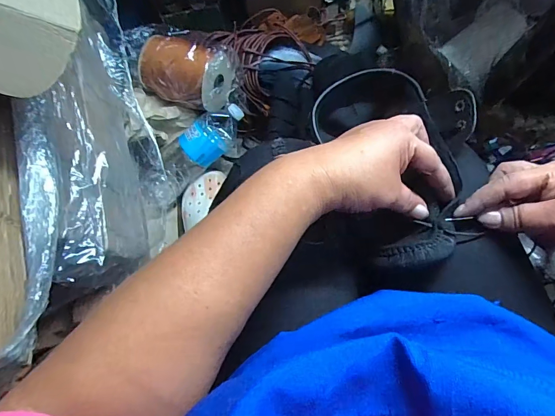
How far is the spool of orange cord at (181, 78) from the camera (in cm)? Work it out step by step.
Endpoints: (138, 58), (233, 87)
Physical span ≈ 18.4 cm
Span in the image = √((233 - 138)² + (87 - 58)²) = 99 px
Focal length ≈ 370 px
Depth = focal length × physical span / span in the image = 370 × 18.4 / 99 = 68.8 cm
